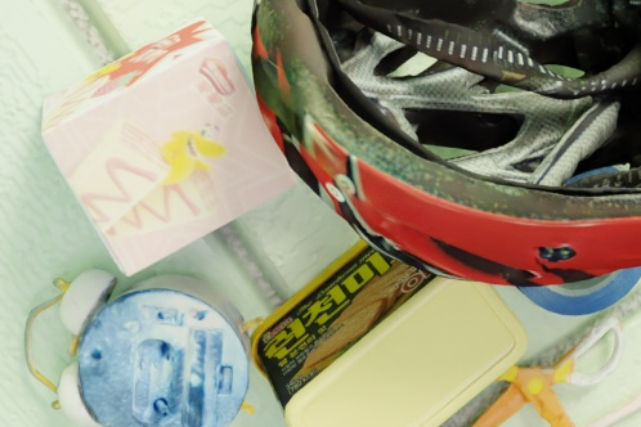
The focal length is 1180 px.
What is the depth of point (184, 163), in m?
0.53
